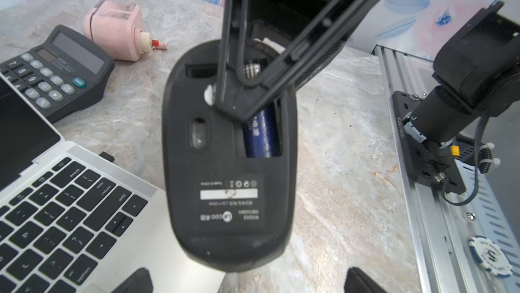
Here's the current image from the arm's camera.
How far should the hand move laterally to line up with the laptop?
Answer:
From here, 16 centimetres to the left.
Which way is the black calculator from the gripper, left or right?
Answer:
The answer is left.
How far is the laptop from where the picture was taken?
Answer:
It's about 18 centimetres away.
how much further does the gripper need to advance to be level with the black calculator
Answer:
22 centimetres along the approach axis.
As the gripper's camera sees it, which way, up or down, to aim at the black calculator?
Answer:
That's a move up.
